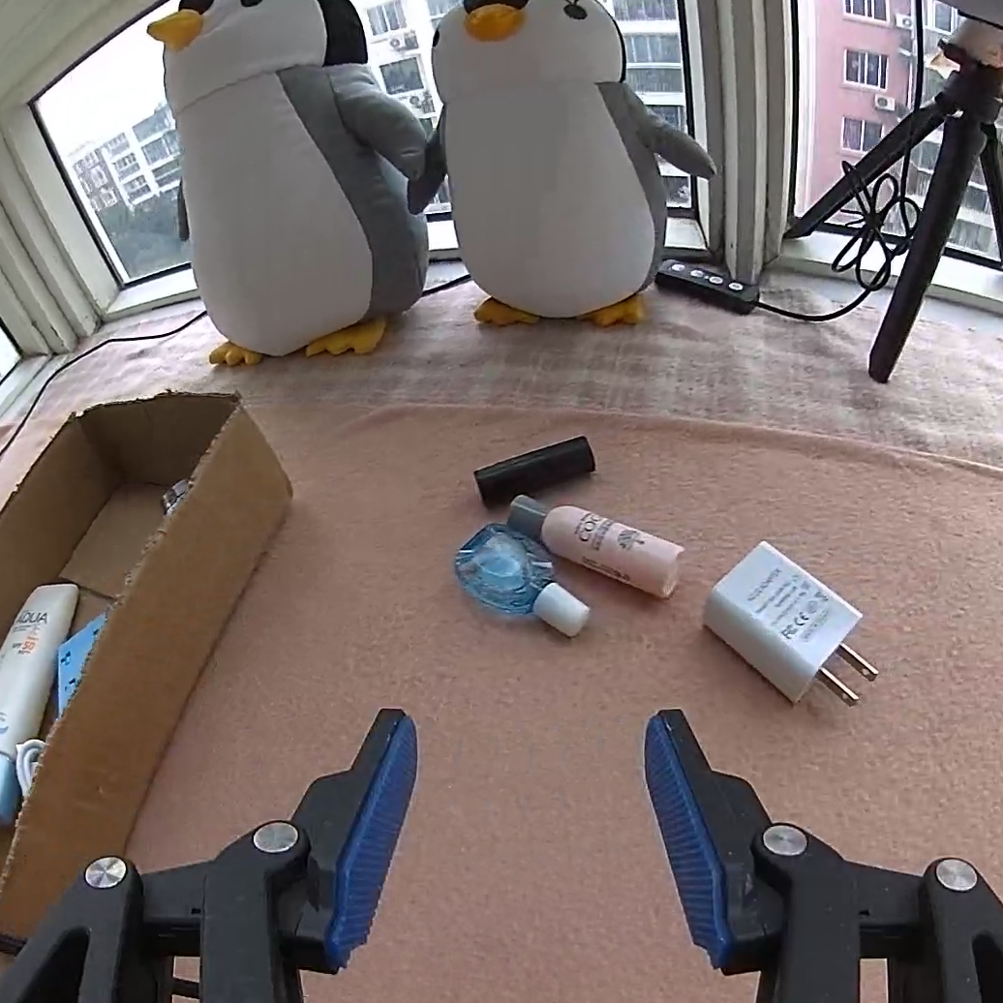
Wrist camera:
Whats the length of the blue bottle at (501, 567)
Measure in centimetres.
6 cm
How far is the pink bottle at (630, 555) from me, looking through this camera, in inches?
8 in
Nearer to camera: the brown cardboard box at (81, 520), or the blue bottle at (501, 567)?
the blue bottle
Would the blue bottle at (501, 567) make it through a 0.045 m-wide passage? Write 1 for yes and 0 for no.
1
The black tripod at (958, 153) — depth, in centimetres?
18 cm
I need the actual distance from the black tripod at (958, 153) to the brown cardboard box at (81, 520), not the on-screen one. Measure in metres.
0.54 m
